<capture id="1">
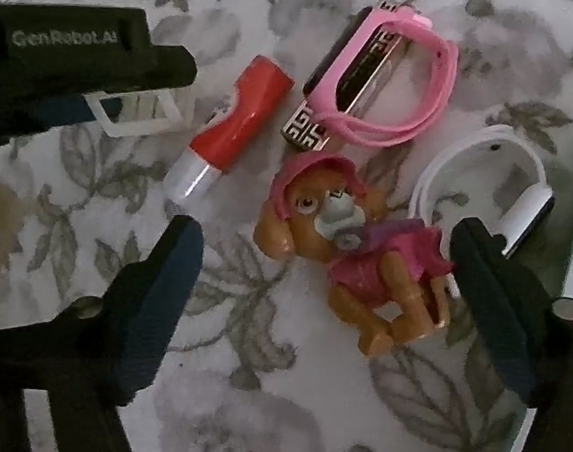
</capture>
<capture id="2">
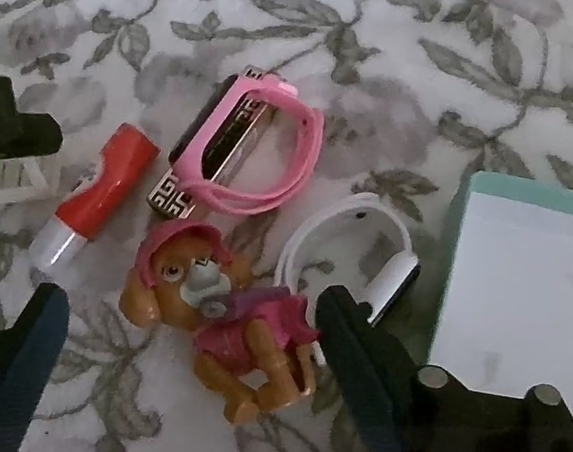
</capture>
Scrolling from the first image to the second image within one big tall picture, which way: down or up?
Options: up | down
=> up
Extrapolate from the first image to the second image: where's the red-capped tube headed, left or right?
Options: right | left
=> left
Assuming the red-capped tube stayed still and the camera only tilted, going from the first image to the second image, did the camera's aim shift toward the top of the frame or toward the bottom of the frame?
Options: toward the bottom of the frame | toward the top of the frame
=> toward the top of the frame
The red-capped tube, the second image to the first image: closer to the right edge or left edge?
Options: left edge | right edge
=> right edge
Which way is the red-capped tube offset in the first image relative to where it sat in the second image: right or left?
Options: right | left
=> right
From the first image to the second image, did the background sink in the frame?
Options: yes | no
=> yes
